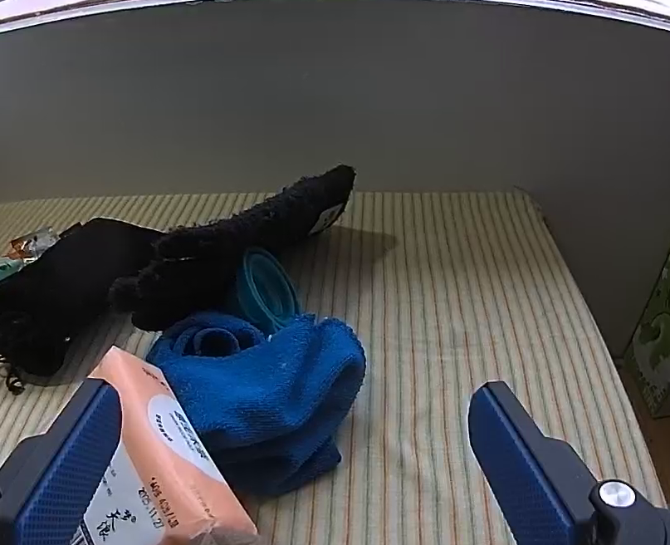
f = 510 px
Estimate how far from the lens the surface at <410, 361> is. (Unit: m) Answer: I'd estimate 0.325 meters.
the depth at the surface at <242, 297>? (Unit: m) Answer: 0.311 meters, roughly.
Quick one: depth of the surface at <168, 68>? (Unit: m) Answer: I'd estimate 0.412 meters.
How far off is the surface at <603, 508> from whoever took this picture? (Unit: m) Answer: About 0.070 meters.
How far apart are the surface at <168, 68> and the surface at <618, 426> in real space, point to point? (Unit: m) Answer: About 0.447 meters apart.
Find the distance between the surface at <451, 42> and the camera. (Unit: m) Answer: It's about 0.399 meters away.
